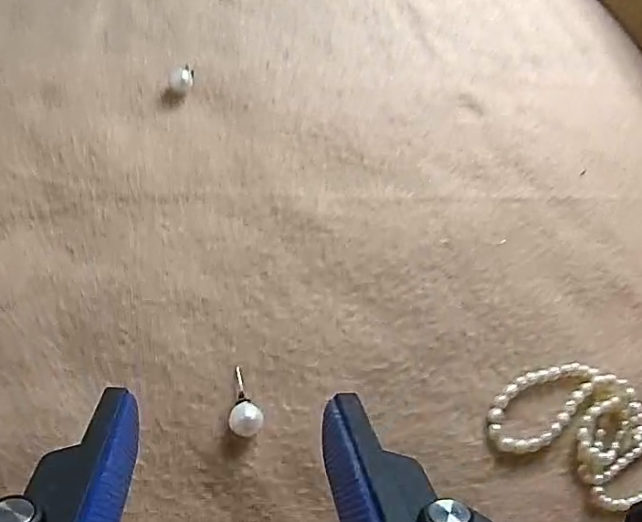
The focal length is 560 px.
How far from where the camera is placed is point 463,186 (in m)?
0.20

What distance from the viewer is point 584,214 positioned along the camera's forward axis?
20.7 centimetres

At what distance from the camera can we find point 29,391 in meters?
0.13

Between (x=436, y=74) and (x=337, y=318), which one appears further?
(x=436, y=74)

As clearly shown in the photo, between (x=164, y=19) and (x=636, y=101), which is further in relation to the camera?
(x=636, y=101)

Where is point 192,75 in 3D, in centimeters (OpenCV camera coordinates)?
(-4.4, -6.6, 18.9)

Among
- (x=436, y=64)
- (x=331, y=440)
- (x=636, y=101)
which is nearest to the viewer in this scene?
(x=331, y=440)

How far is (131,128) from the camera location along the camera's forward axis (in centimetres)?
17.7

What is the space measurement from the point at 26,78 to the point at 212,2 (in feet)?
0.28

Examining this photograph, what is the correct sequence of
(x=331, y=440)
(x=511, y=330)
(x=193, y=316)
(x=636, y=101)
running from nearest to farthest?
(x=331, y=440)
(x=193, y=316)
(x=511, y=330)
(x=636, y=101)

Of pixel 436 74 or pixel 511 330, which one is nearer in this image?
pixel 511 330

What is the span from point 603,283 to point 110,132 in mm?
184

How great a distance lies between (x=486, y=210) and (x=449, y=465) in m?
0.09

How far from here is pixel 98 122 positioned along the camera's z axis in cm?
17.5

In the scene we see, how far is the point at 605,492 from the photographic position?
0.16 metres

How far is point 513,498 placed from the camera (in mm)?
151

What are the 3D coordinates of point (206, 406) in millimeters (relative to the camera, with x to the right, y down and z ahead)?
(-29, 38, 143)

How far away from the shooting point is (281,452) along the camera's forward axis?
142 millimetres

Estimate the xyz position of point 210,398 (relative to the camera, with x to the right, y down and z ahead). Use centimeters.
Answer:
(-2.9, 3.6, 14.4)

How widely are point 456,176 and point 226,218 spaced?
0.277 feet

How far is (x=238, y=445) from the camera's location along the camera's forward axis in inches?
5.53

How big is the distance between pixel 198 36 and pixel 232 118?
45mm

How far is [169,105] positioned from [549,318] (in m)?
0.15
